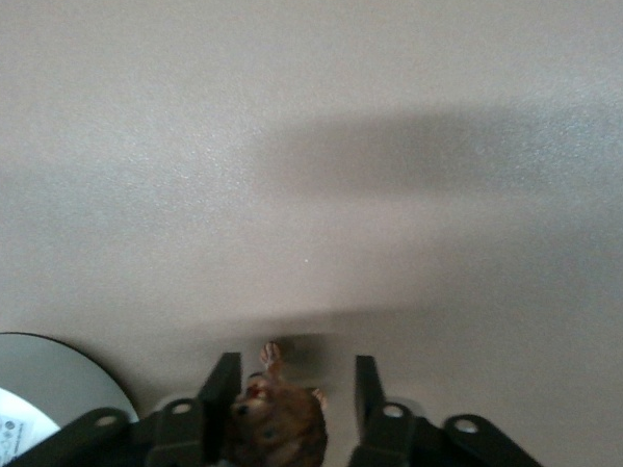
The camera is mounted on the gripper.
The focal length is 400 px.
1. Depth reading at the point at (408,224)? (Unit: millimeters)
~168 mm
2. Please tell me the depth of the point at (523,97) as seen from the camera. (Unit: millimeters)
~157 mm
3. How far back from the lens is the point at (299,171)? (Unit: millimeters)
~167 mm
